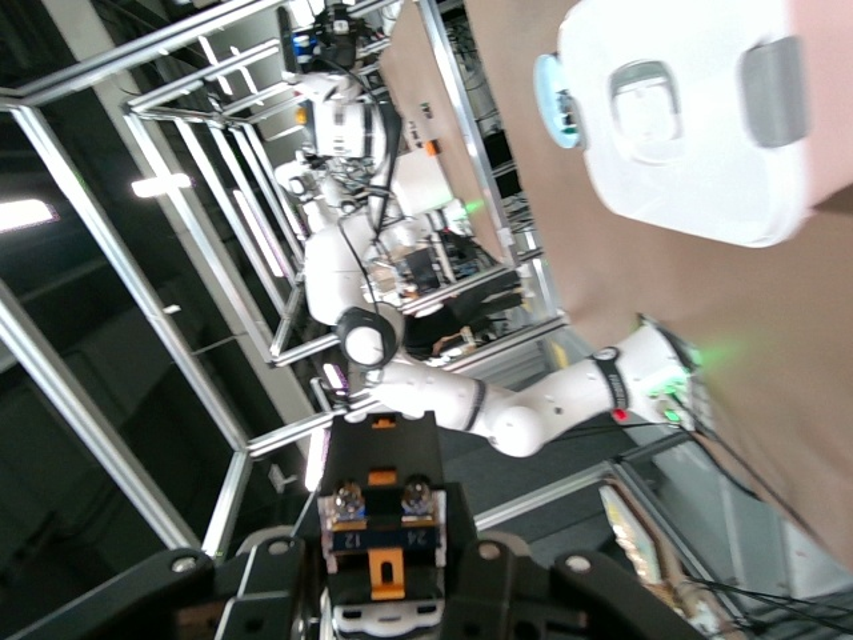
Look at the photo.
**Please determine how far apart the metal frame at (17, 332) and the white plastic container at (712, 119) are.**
About 1110 mm.

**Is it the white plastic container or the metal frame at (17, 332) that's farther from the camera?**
The metal frame.

